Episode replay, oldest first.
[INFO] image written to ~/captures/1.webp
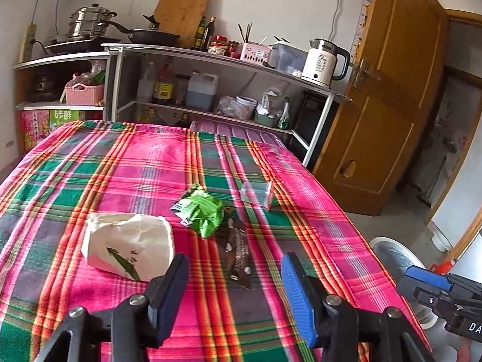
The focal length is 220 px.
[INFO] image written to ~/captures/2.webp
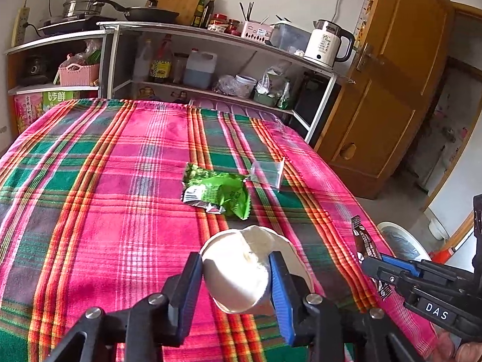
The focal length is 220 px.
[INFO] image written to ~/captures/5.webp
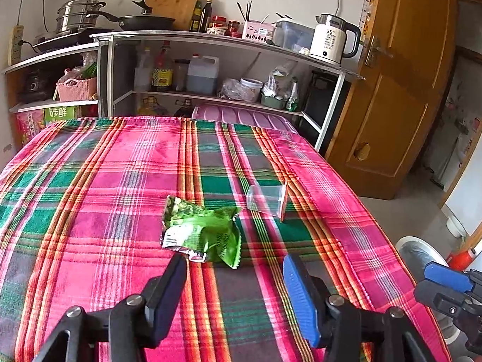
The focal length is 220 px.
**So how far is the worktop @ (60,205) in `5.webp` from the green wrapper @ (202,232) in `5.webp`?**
0.168 m

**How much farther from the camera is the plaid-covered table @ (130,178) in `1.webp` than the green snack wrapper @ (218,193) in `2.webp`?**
0.071 m

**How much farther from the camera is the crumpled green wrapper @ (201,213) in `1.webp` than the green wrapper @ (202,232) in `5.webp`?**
0.059 m

